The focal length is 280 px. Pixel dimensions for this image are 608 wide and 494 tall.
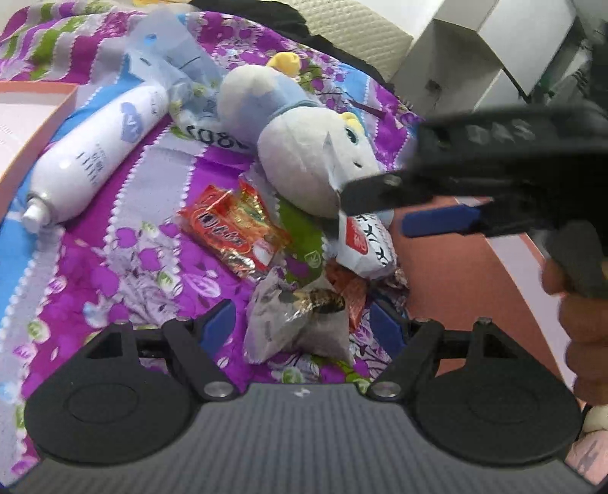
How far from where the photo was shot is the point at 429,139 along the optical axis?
8.6 centimetres

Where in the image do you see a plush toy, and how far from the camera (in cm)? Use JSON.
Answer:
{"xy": [304, 160], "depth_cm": 24.7}

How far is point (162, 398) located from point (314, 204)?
9.41 inches

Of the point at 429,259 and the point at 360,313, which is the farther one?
the point at 429,259

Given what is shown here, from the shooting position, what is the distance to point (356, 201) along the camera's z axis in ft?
0.470

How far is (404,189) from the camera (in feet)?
0.405

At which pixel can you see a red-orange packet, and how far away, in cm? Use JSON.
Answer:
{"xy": [232, 228], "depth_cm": 23.3}

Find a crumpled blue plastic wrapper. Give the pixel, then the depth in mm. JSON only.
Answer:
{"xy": [171, 61], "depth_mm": 298}

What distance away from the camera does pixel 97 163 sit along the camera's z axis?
0.569 ft

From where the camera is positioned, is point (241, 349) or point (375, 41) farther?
point (375, 41)

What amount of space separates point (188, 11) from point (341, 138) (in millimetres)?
774

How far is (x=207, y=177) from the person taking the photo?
27.9 cm

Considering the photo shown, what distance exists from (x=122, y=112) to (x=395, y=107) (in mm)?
585

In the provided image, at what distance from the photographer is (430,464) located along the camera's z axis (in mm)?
35

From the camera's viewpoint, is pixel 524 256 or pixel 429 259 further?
pixel 524 256

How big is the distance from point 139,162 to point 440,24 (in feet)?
7.122

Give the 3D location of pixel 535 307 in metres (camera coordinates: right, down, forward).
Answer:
(0.406, 0.121, 0.365)

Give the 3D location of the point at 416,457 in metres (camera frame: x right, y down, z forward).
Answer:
(0.021, 0.040, 0.037)

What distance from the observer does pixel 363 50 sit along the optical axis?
5.042 feet

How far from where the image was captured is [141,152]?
0.845 ft
